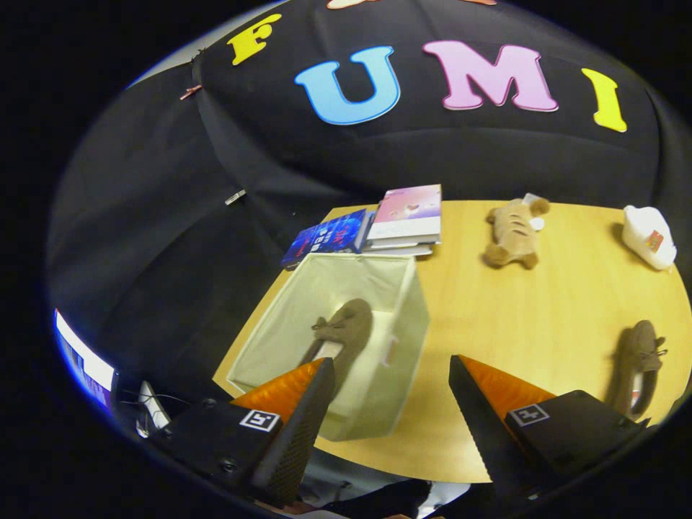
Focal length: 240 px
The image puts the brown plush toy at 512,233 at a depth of 397 millimeters.
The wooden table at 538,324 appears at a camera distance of 289 millimeters.
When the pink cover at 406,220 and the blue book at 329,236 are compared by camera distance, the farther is the blue book.
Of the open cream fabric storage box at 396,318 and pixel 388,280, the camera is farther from pixel 388,280.
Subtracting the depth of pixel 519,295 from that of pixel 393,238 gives 135 millimeters.
